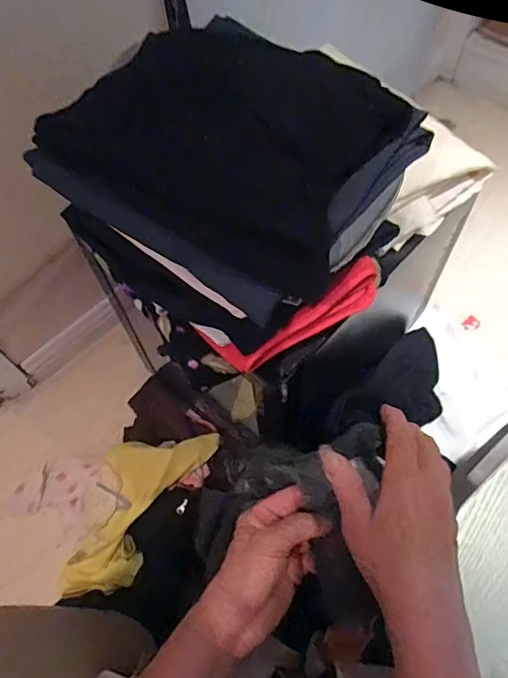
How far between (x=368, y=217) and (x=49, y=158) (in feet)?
1.00

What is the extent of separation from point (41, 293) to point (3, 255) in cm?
10.3

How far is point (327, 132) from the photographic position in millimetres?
461

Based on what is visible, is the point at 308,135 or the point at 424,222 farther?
the point at 424,222

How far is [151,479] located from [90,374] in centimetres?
30.5

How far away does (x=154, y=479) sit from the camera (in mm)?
818

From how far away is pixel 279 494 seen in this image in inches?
17.01

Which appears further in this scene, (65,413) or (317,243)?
(65,413)

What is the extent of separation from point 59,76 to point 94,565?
0.77 metres

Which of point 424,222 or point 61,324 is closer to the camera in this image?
point 424,222

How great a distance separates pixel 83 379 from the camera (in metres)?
1.02

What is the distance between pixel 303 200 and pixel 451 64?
1133 mm

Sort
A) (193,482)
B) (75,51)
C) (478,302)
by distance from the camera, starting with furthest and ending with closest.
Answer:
(478,302)
(193,482)
(75,51)

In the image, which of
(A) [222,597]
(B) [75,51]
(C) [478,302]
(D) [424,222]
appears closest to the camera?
(A) [222,597]

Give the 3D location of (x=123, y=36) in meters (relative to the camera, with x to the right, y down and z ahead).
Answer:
(-0.191, -0.444, 0.730)

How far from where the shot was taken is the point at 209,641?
350 mm

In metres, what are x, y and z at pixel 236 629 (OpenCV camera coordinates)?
(-0.013, 0.208, 0.357)

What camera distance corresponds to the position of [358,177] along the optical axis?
0.44m

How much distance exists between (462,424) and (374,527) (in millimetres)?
634

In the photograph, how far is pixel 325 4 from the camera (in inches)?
35.20

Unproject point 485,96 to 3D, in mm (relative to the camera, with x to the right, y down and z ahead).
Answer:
(610, -641, 1315)

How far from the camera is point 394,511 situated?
0.33m

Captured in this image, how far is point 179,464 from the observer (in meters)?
0.82
